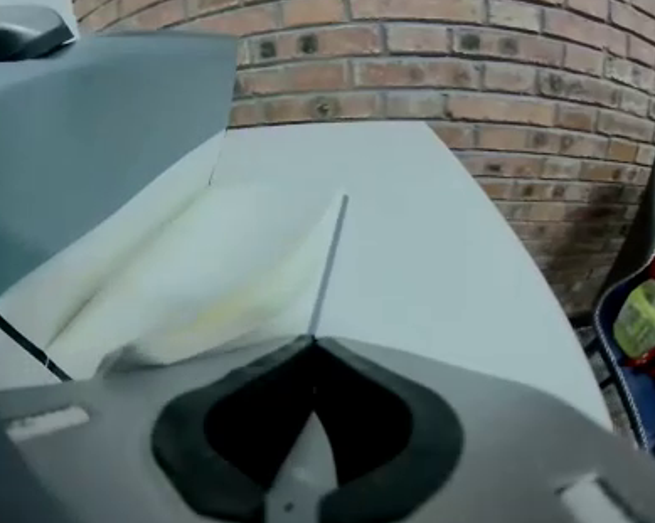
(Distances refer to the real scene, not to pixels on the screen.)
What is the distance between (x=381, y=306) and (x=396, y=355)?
1.08 inches

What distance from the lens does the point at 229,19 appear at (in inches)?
12.61

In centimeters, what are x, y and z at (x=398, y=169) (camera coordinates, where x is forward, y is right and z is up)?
(27.3, 8.2, 10.3)

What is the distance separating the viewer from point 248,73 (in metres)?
0.393

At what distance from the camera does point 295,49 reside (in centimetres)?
35.9

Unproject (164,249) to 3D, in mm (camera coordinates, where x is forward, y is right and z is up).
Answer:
(187, -133, 6)

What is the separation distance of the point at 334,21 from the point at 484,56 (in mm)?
278

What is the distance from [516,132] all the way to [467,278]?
0.474 meters

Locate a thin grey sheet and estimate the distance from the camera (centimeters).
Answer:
[330,259], 17.0 centimeters

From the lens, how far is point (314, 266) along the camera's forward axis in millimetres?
163

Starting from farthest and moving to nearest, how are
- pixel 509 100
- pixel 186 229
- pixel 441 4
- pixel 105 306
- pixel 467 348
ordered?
pixel 509 100
pixel 441 4
pixel 186 229
pixel 105 306
pixel 467 348

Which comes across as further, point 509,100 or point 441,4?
point 509,100

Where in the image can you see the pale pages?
(213,278)

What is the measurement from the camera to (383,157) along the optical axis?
0.986 ft

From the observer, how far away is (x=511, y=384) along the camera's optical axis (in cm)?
12.2

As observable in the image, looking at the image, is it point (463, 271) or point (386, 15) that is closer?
point (463, 271)

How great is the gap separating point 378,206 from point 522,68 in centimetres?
45.3

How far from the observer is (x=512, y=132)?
41.4 cm

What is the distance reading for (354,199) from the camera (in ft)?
0.747
